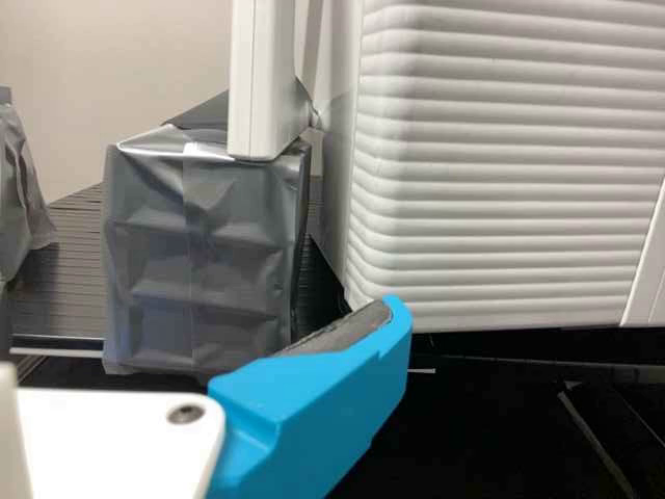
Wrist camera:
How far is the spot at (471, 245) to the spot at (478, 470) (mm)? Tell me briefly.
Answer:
They're about 296mm apart.
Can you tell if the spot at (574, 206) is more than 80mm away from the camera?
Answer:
yes
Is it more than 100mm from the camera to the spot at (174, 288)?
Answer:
yes
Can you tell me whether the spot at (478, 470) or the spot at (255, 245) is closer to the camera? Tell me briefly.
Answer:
The spot at (255, 245) sits closer.
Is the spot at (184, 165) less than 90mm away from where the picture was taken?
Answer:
no
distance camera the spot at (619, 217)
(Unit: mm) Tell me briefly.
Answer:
Depth: 195mm.
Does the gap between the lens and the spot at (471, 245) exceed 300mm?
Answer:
no
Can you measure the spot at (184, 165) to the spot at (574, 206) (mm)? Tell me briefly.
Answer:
The distance is about 164mm.
